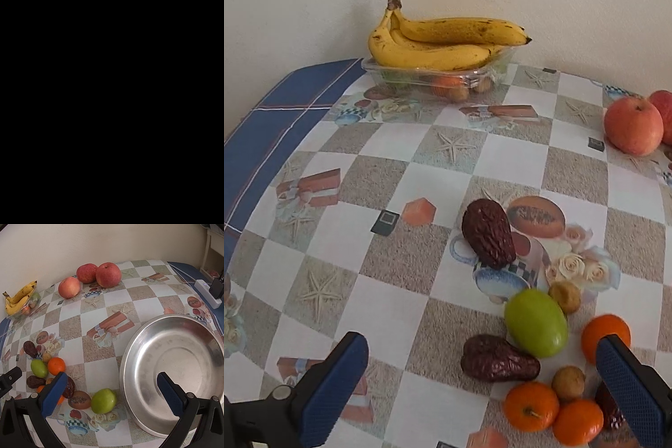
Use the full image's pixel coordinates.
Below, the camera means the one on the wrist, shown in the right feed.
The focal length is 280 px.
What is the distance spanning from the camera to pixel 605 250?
0.21 m

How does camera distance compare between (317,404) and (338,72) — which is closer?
(317,404)

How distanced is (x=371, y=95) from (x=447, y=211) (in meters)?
0.24

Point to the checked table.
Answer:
(429,154)

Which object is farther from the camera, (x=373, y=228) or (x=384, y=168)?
(x=384, y=168)

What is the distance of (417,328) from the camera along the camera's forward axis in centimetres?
19.8

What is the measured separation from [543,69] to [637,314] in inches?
14.37

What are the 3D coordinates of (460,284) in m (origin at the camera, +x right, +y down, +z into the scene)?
(0.009, 0.047, 0.212)

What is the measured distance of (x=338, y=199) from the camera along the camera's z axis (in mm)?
266

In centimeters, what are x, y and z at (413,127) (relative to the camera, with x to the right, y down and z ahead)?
(-4.2, -11.4, 30.8)

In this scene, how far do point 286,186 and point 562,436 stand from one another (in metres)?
0.36

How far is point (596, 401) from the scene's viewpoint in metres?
0.14

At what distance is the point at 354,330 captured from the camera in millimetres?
201

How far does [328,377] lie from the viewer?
7.4cm

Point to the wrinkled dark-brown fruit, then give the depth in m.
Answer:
[499, 360], 0.155 m

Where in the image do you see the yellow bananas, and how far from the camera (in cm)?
(439, 45), 30.9 cm

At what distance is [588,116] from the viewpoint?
0.993 ft

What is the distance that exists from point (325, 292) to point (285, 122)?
323 millimetres

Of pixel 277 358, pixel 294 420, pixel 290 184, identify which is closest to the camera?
pixel 294 420

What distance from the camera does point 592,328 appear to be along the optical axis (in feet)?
0.52
